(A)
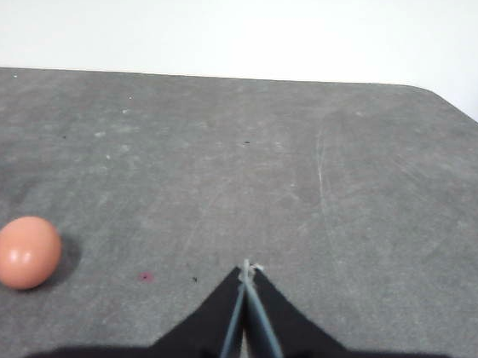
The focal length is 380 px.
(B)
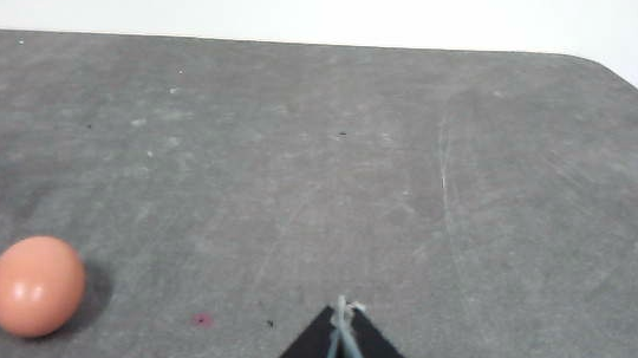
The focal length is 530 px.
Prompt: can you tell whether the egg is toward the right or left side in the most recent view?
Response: left

